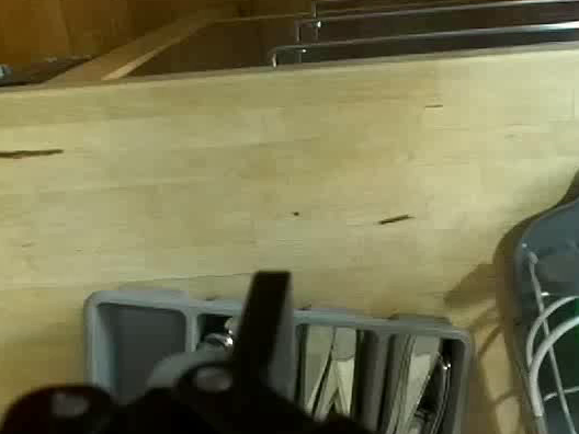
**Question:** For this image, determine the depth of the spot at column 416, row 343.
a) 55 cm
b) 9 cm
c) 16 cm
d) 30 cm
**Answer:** a)

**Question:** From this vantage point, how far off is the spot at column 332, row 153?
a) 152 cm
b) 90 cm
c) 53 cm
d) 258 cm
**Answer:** c)

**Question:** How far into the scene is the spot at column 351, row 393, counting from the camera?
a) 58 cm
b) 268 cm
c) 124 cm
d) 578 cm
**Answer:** a)

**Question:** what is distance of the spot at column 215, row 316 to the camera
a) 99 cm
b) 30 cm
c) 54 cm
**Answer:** c)

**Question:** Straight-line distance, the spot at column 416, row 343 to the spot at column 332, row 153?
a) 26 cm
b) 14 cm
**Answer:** b)

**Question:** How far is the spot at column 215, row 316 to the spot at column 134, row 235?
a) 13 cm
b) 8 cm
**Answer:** b)

